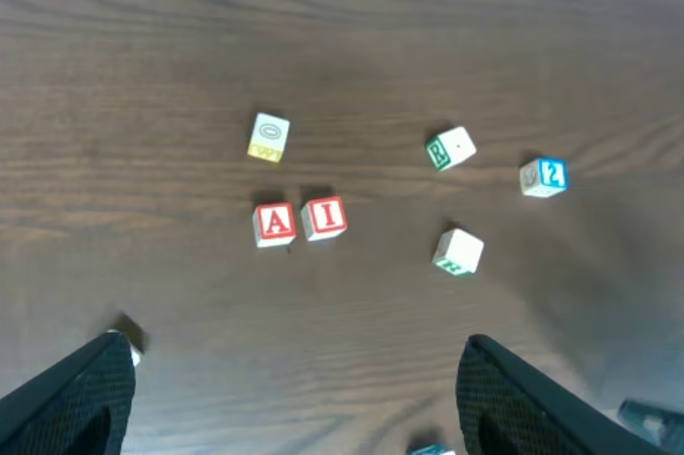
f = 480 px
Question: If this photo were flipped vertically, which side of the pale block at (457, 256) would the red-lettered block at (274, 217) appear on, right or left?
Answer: Left.

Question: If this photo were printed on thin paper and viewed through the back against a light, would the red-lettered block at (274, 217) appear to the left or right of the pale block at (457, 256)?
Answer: Right.

